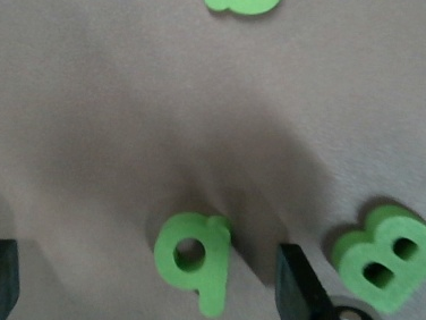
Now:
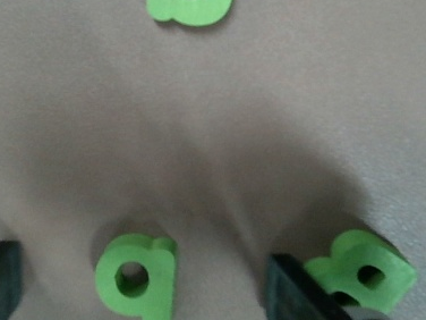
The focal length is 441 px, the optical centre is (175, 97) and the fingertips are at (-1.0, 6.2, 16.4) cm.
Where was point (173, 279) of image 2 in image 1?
[228, 254]
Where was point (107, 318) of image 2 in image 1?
[163, 293]
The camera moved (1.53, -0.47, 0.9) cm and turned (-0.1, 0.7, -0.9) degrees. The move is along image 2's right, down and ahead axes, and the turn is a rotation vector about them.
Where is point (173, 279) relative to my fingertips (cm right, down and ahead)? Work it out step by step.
Match in image 1: (228, 254)
Lens distortion: small
Corrected for the turn = (228, 254) rotated by (0.1, -0.7, 0.9) degrees = (220, 254)
Parallax in x = 220 − 173 = 47 px
Pixels from centre = 220 − 175 = 45 px
Depth = (focal length × move right − pixels from centre × move ahead) ÷ parallax = (441 × 1.53 − 45 × 0.9) ÷ 47 = (674.73 − 40.5) ÷ 47 = 634.23 ÷ 47 = 13.5 cm
Right of the camera = (x − centre x) × depth ÷ focal length = (173 − 175) × 13.5 ÷ 441 = -0.1 cm
Down from the camera = (y − centre y) × depth ÷ focal length = (279 − 97) × 13.5 ÷ 441 = 5.6 cm
From the fingertips = (right, down, depth) − fingertips = (-0.1, 5.6, 13.5) − (-1.0, 6.2, 16.4) = (0.9, -0.6, -2.9) cm
Would closing now pinch that exact spot? maybe
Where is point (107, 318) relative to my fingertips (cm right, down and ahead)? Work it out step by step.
Match in image 1: (163, 293)
Lens distortion: small
Corrected for the turn = (163, 293) rotated by (0.1, -0.7, 0.9) degrees = (155, 292)
Parallax in x = 155 − 107 = 48 px
Pixels from centre = 155 − 175 = -20 px
Depth = (focal length × move right − pixels from centre × move ahead) ÷ parallax = (441 × 1.53 − (-20) × 0.9) ÷ 48 = (674.73 − (-18)) ÷ 48 = 692.73 ÷ 48 = 14.4 cm
Right of the camera = (x − centre x) × depth ÷ focal length = (107 − 175) × 14.4 ÷ 441 = -2.2 cm
Down from the camera = (y − centre y) × depth ÷ focal length = (318 − 97) × 14.4 ÷ 441 = 7.2 cm
From the fingertips = (right, down, depth) − fingertips = (-2.2, 7.2, 14.4) − (-1.0, 6.2, 16.4) = (-1.2, 1.0, -2.0) cm
Would closing now pinch that exact spot? yes
